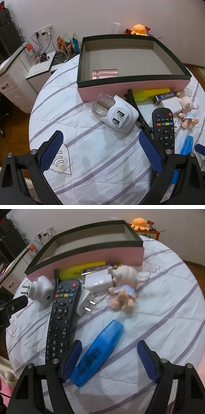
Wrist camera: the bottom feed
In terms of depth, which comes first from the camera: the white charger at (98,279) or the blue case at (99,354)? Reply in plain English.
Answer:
The blue case is nearer.
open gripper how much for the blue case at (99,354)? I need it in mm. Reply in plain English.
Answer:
My estimate is 27 millimeters.
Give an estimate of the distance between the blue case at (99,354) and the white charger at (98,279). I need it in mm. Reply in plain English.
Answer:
About 113 millimeters apart.
